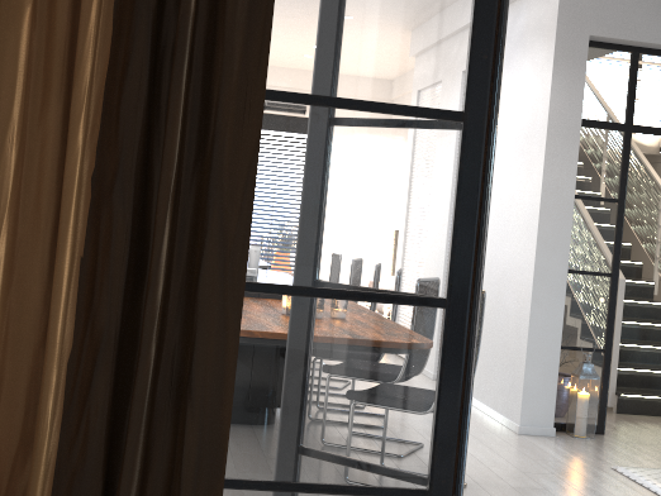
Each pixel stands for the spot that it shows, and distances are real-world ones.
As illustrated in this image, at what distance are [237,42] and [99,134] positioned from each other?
0.39m

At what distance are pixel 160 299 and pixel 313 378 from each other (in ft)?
2.01

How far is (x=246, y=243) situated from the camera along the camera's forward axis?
8.44 ft

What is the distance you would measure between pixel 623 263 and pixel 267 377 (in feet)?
26.9

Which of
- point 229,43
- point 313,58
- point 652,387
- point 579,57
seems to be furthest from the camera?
point 652,387

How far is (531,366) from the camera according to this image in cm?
749

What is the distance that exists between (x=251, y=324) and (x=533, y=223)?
4.83 m

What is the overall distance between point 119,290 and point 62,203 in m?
0.24

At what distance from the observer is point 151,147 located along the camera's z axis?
265 centimetres

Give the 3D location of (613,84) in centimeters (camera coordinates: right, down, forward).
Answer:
(196, -114, 770)

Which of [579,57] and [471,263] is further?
[579,57]

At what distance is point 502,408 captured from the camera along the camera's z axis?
7878 mm

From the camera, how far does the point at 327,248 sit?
3020 millimetres

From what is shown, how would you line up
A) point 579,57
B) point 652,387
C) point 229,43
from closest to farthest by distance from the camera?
point 229,43 < point 579,57 < point 652,387

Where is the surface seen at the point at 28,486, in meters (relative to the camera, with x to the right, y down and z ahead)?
(-0.68, 0.53, 2.55)

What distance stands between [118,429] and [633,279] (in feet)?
28.1

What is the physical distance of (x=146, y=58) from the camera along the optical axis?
8.55ft

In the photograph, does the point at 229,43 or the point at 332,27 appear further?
the point at 332,27

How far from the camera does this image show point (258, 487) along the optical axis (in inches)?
119

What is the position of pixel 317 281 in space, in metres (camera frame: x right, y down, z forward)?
(-0.04, 0.09, 3.02)

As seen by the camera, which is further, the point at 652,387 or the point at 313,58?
the point at 652,387

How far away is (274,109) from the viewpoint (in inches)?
117

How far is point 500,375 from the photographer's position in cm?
797
